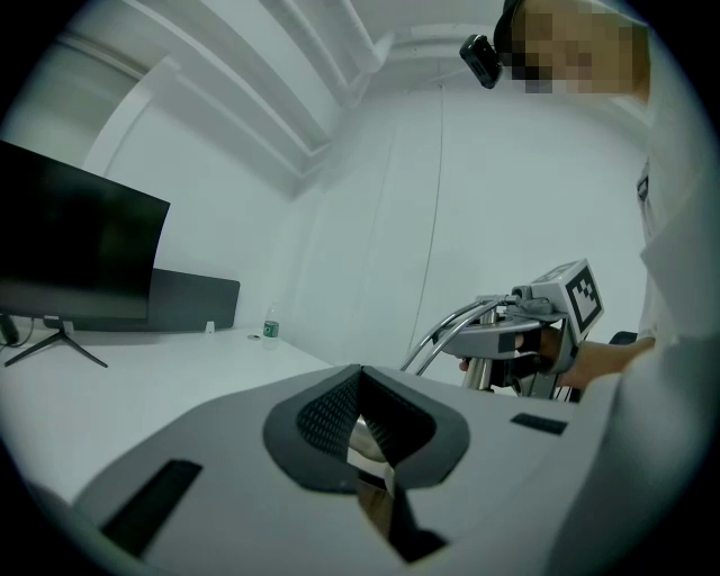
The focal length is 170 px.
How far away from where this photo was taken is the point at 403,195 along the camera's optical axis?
80.1 cm

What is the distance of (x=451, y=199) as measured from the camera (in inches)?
28.01

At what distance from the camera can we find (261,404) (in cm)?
5.8

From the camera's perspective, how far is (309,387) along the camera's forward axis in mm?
76

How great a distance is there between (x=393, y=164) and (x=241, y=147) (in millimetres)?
788

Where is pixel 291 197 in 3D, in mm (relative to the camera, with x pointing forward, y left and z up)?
(921, 418, 545)

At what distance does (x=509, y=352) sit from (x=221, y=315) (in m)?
0.94

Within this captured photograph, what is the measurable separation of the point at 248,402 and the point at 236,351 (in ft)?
2.29

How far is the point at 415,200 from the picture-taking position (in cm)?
77.6

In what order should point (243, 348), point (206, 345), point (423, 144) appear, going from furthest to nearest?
point (423, 144) → point (243, 348) → point (206, 345)

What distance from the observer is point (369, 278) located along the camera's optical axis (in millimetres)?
821

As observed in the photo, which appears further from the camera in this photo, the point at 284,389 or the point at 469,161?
the point at 469,161

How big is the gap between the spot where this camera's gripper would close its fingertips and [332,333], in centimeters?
79.2

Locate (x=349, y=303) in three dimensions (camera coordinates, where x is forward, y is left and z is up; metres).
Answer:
(0.847, 0.058, -0.082)

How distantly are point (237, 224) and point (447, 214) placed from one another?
0.99 meters

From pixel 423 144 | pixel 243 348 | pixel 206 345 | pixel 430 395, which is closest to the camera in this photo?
pixel 430 395

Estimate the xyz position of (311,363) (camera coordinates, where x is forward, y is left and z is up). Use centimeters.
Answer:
(66.4, 20.9, -32.5)

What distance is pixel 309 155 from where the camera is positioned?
0.93 m

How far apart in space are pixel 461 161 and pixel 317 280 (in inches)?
40.40

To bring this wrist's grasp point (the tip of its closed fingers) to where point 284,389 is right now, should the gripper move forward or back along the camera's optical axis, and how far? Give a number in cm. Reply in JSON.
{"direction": "back", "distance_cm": 3.8}

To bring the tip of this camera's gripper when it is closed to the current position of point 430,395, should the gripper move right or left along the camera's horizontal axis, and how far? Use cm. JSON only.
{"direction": "right", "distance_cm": 2.5}

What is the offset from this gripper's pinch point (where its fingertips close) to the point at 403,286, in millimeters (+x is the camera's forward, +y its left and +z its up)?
(651, -186, 56)

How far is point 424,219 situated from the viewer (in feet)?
2.47

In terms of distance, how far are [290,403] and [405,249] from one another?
2.581 feet

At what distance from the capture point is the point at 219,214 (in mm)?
581

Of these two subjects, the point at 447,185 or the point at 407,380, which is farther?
the point at 447,185

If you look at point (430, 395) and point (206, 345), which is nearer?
point (430, 395)
